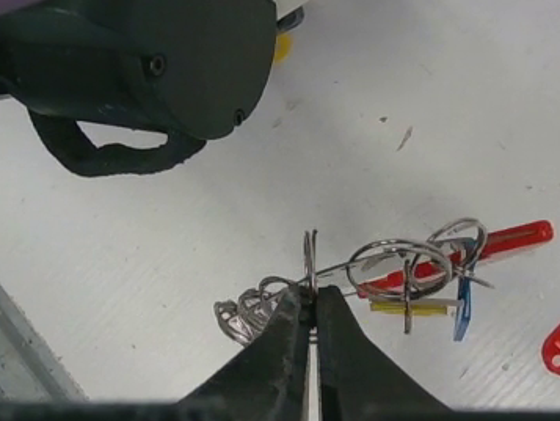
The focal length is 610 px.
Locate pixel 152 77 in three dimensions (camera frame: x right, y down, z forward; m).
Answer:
(-0.027, -0.029, 0.135)

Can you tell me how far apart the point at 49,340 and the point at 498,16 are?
31.6 centimetres

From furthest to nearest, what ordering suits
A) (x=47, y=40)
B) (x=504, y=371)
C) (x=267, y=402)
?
(x=504, y=371) > (x=47, y=40) > (x=267, y=402)

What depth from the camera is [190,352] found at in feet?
1.129

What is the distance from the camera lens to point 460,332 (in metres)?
0.307

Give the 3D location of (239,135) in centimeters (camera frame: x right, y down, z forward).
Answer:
(-2.3, -4.3, 35.7)

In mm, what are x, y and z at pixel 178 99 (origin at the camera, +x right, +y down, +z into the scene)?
(-23, -25, 141)

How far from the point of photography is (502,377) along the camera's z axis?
0.301 metres

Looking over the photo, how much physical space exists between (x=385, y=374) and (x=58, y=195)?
12.93 inches

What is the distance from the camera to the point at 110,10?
0.396ft

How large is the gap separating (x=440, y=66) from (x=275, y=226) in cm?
12.7

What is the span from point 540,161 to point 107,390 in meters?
0.271

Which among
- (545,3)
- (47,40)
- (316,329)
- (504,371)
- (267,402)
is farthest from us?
(545,3)

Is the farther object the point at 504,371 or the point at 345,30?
the point at 345,30

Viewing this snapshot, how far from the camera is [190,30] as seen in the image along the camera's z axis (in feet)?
0.459

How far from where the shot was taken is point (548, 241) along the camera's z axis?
0.306 metres

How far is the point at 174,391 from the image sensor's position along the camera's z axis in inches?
13.52

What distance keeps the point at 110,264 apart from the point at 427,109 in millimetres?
203

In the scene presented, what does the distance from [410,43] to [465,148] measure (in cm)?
6.8

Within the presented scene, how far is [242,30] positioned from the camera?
15.7 centimetres

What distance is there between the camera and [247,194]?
350mm

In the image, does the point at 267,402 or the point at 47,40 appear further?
the point at 47,40

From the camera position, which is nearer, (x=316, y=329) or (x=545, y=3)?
(x=316, y=329)
